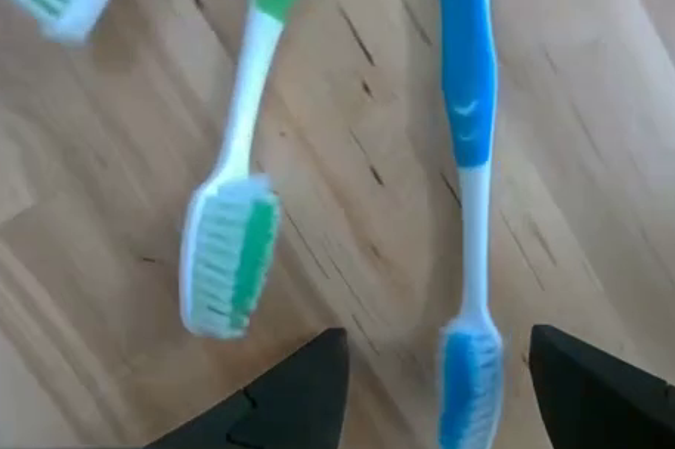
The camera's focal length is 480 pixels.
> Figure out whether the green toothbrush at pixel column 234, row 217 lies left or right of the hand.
Left
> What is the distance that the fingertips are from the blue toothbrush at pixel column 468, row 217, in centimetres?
2.9 centimetres
